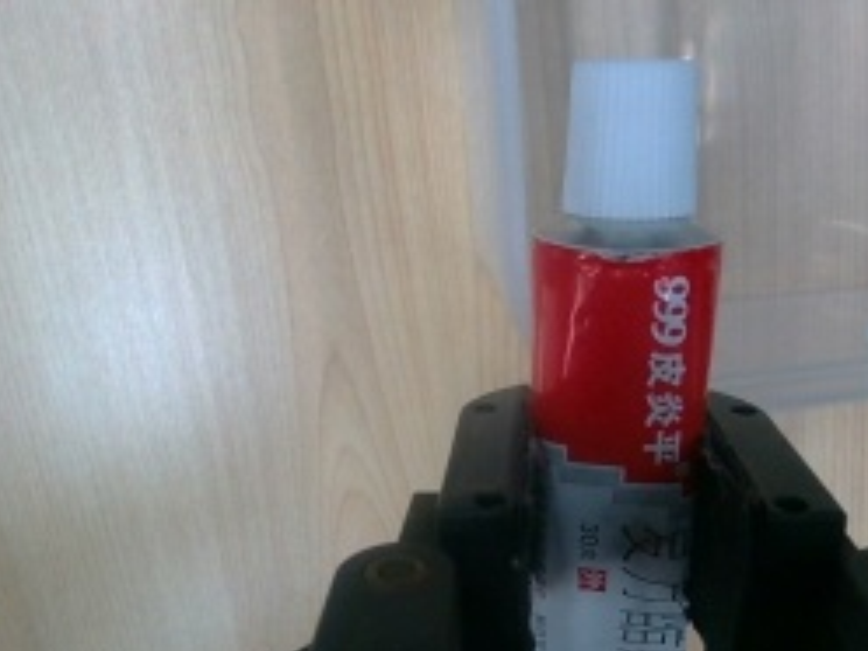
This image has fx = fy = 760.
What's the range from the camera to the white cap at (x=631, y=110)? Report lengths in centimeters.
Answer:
8.2 cm
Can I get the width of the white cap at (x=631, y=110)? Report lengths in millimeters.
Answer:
14 mm
